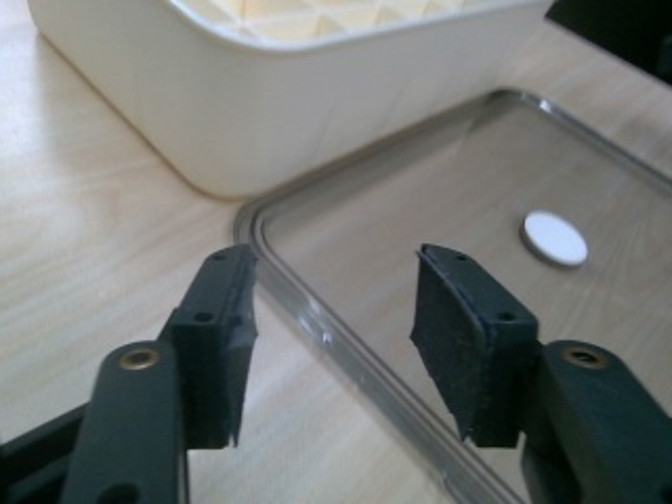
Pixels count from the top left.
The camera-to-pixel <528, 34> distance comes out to 31.9 cm.
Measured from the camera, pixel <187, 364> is 7.3 cm away.
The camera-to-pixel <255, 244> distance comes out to 19.4 cm.
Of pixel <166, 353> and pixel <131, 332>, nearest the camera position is pixel <166, 353>.
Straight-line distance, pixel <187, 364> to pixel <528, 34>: 33.4 cm.
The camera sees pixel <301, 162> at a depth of 21.4 cm.
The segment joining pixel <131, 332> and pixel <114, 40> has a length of 12.4 cm.
